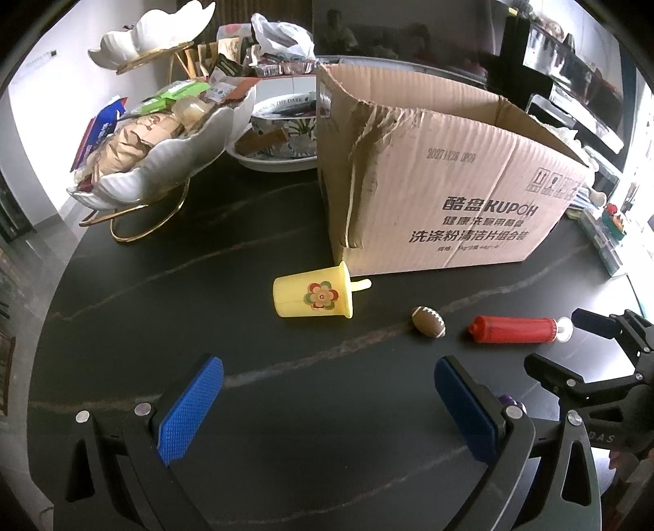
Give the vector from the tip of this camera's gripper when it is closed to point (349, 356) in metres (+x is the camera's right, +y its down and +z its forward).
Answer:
(0.017, 0.020, 0.056)

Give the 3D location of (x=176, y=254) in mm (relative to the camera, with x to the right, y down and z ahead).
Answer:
(-165, -33, 240)

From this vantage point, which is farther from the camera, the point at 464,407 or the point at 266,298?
the point at 266,298

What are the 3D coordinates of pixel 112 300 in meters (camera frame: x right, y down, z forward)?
(-0.242, 0.017, 0.207)

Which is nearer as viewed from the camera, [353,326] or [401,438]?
[401,438]

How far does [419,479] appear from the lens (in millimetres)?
133

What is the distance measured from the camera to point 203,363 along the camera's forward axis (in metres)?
0.094

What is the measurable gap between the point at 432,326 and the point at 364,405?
0.261ft

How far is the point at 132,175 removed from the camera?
0.523 feet

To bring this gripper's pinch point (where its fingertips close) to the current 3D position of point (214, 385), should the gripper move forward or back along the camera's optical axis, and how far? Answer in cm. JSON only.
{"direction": "back", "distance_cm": 3.4}

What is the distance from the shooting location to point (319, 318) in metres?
0.204

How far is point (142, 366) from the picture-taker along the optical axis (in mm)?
172

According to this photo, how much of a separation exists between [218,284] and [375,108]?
19.4cm

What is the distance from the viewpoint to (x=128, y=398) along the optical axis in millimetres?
154

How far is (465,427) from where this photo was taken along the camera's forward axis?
7.4 cm

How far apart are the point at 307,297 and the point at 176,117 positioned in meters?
0.247

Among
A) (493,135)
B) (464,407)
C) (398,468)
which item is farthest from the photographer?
(398,468)

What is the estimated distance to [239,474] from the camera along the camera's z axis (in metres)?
0.134

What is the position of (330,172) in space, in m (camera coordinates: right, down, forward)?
(0.002, -0.088, 0.185)

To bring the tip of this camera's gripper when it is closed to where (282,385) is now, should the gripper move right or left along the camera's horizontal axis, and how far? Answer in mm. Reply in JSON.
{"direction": "left", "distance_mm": 33}

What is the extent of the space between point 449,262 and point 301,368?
16.3 cm

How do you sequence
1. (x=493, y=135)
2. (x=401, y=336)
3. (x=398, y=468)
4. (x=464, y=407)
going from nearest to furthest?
1. (x=464, y=407)
2. (x=493, y=135)
3. (x=398, y=468)
4. (x=401, y=336)

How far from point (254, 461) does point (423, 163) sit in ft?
0.721

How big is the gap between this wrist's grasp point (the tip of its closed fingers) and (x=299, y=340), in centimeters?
6.7

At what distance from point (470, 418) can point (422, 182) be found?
12.6cm

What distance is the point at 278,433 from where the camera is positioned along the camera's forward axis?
0.154 meters

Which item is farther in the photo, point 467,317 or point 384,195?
point 467,317
